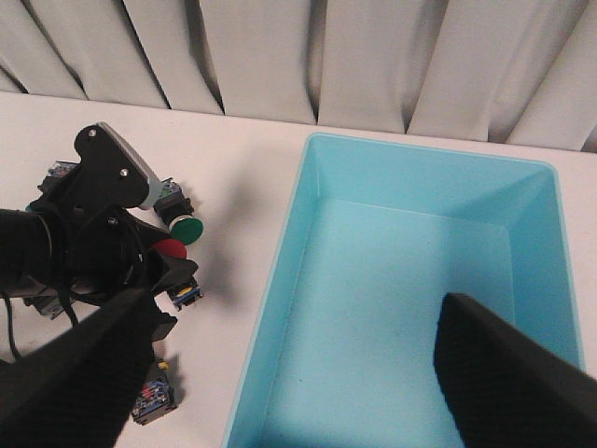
Between the point at (428, 286) and the point at (372, 413), the one that comes first in depth is the point at (372, 413).
Relative to the camera, the point at (183, 181) sits at a depth of 22.3 inches.
The point at (35, 224) appears at a camera distance of 10.8 inches.
The distance separating the point at (35, 224) and the point at (428, 286) is roughly 14.1 inches.
From the point at (183, 181) to the point at (68, 40) it is 8.6 inches.
The segment joining the point at (535, 158) and the point at (527, 425) has a length of 22.0 inches.
Between the point at (68, 40) and the point at (527, 425), the one that lies farther from the camera is the point at (68, 40).
